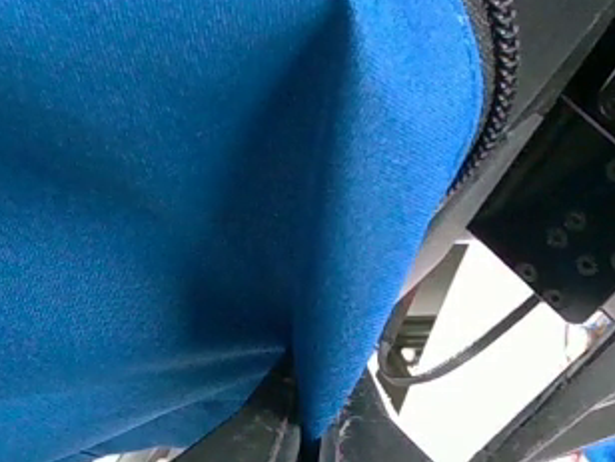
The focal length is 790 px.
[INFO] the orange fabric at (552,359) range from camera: not found
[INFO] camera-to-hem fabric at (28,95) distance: 3 inches
